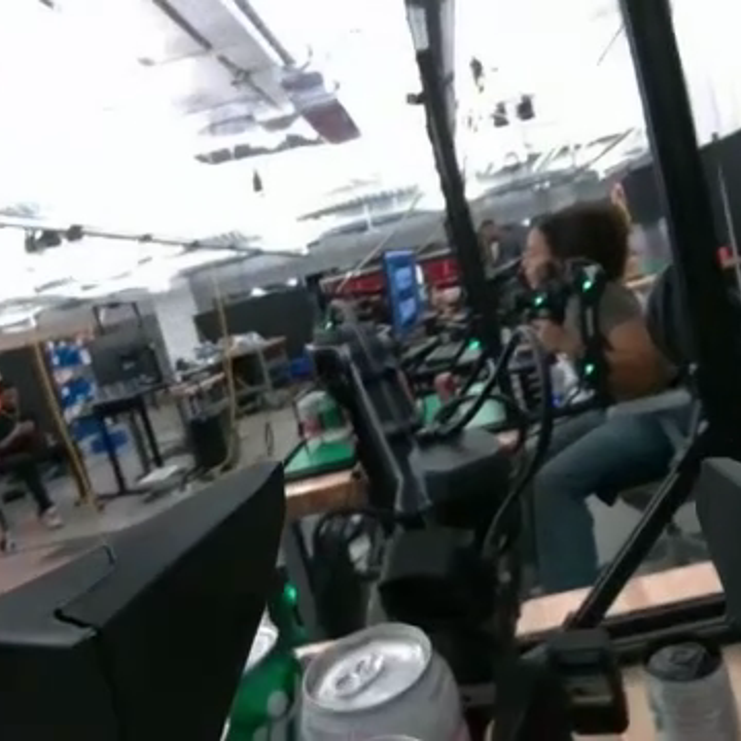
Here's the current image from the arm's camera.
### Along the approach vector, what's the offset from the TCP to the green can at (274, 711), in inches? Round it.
6 inches.

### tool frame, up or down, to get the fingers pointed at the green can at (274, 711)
Down.

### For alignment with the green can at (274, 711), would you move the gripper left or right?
Left.

